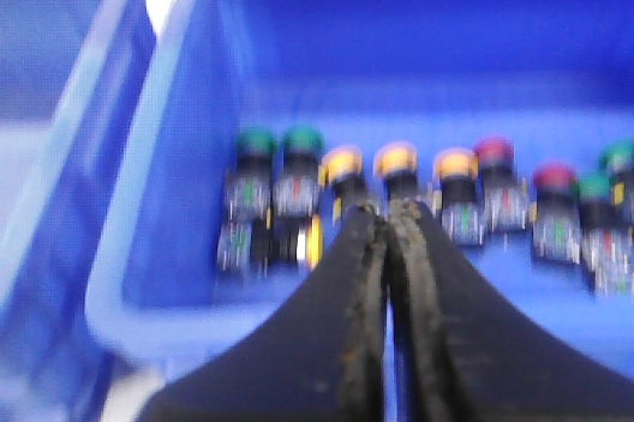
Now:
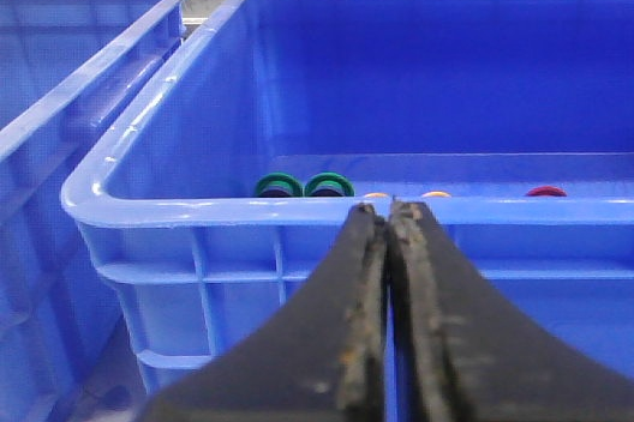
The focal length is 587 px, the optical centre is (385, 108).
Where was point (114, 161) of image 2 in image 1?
[124, 255]
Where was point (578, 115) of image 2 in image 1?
[534, 49]
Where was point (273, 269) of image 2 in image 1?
hidden
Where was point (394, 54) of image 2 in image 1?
[360, 1]
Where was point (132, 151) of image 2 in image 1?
[135, 234]
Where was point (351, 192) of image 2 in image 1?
[323, 142]
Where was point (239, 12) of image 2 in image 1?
out of view
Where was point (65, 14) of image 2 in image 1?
out of view
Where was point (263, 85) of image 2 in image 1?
[232, 33]
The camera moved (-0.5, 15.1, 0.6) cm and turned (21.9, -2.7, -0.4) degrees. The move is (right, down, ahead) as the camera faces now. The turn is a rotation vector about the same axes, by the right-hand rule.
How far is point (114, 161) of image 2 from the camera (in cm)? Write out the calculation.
In image 1: (124, 255)
Lens distortion: small
Without the rotation = (124, 255) rotated by (-21.9, 2.7, 0.4) degrees = (108, 525)
Shift in y = 525 − 161 = 364 px
Pixels from centre = 525 − 108 = 417 px
Depth = (focal length × move down − pixels from centre × move ahead) ÷ shift = (587 × 15.1 − 417 × 0.6) ÷ 364 = (8863.7 − 250.2) ÷ 364 = 8613.5 ÷ 364 = 23.7 cm
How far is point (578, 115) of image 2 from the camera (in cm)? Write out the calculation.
In image 1: (534, 49)
Lens distortion: small
Without the rotation = (534, 49) rotated by (-21.9, 2.7, 0.4) degrees = (570, 280)
Shift in y = 280 − 115 = 165 px
Pixels from centre = 280 − 108 = 172 px
Depth = (focal length × move down − pixels from centre × move ahead) ÷ shift = (587 × 15.1 − 172 × 0.6) ÷ 165 = (8863.7 − 103.2) ÷ 165 = 8760.5 ÷ 165 = 53.1 cm
